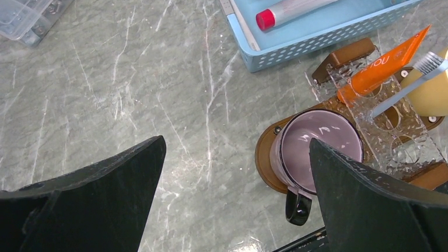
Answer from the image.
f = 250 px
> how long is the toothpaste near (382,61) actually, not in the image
approx. 11.1 cm
